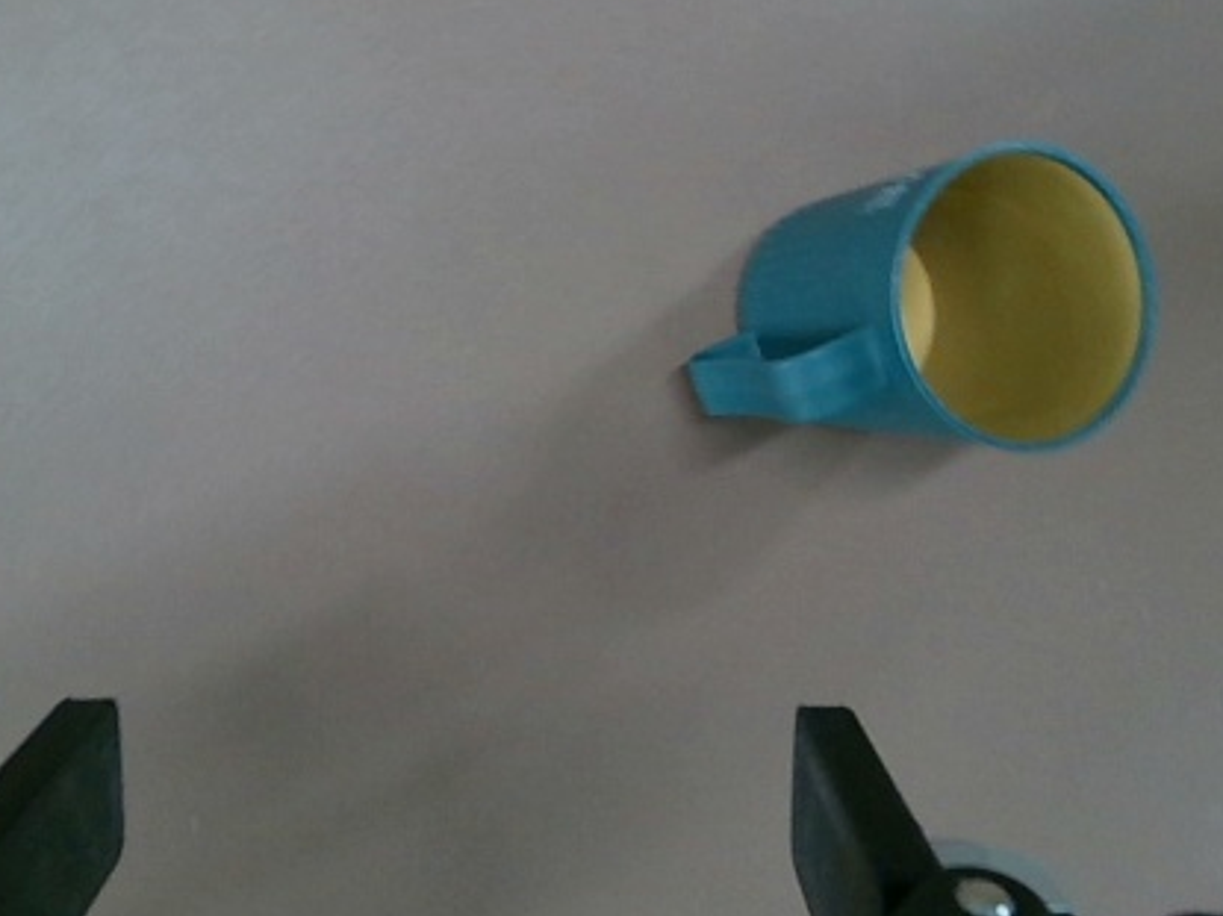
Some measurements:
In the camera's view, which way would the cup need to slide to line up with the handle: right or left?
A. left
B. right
A
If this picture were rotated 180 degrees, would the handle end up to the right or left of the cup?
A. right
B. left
A
